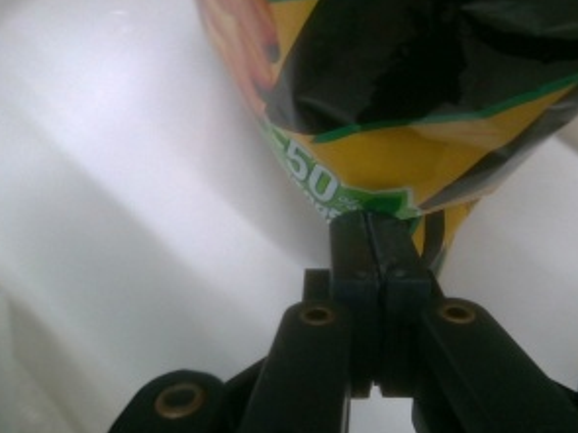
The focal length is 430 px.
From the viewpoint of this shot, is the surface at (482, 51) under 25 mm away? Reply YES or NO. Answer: NO
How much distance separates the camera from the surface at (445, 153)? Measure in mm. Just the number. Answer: 74
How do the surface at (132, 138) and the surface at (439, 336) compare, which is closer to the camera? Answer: surface at (439, 336)
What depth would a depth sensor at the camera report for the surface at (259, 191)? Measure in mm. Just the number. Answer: 163
